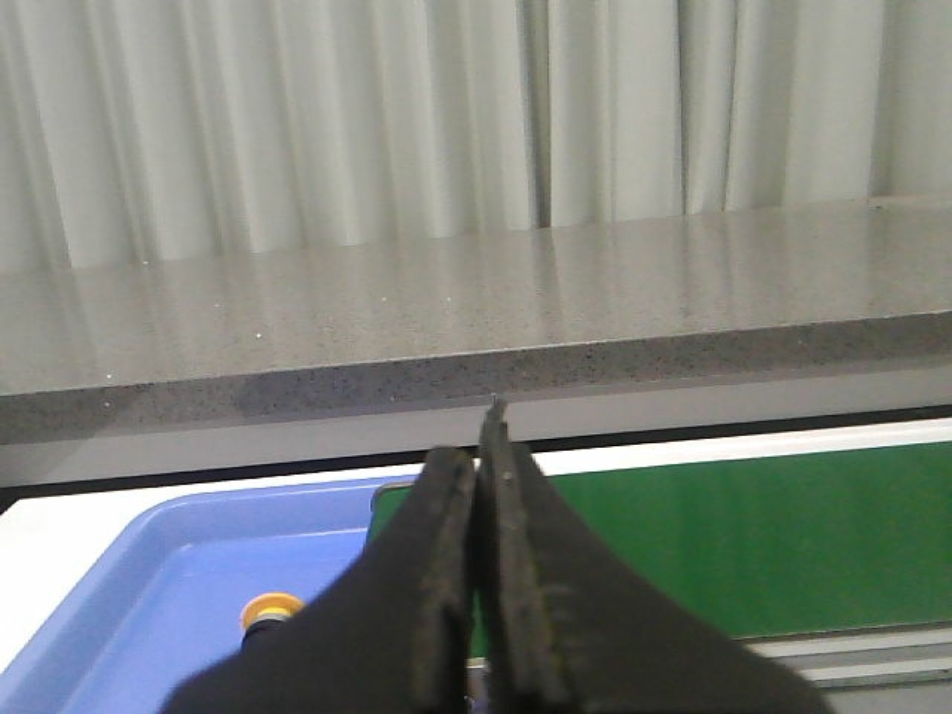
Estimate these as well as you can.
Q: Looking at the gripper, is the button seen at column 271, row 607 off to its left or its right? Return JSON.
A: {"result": "left"}
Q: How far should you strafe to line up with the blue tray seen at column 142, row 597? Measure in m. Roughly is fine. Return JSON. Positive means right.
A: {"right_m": -0.21}
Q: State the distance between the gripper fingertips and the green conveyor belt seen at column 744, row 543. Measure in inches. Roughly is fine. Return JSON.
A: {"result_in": 11}
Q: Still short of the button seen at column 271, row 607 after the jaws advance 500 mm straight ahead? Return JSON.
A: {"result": false}
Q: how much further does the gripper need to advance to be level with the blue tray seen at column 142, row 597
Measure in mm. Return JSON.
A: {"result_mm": 292}
